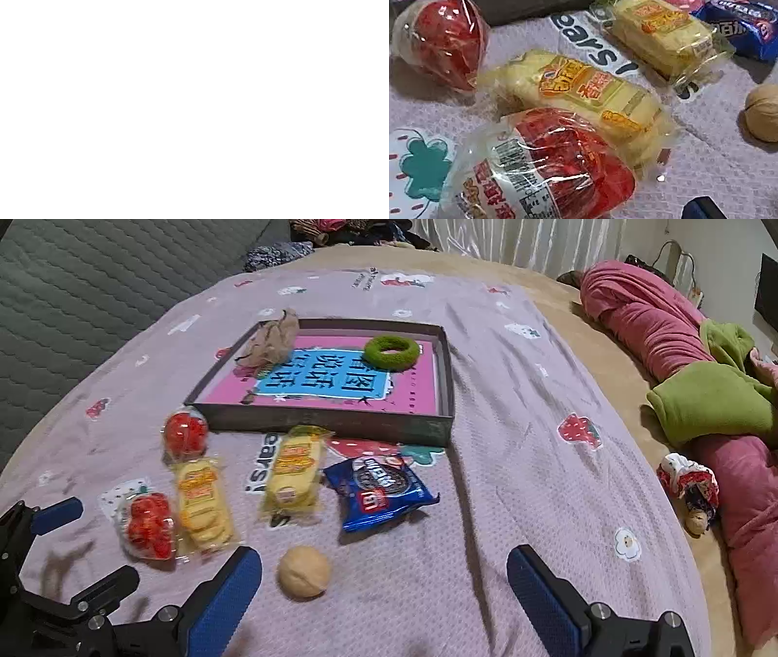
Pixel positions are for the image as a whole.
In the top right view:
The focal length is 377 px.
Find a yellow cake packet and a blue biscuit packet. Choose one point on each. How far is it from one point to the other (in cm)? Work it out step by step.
Yellow cake packet: pixel (583, 95), depth ≈ 17.7 cm
Blue biscuit packet: pixel (747, 25), depth ≈ 21.8 cm
Difference in the image plane ≈ 12.8 cm
Depth difference = 21.8 − 17.7 = 4.1 cm
Total distance = √(difference in the image plane² + depth difference²) = √(12.8² + 4.1²) = 13.4 cm
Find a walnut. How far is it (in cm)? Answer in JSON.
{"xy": [771, 113], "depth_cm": 17.1}
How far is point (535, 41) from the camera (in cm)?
25.9
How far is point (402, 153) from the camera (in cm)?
18.1
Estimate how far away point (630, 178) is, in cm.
14.9
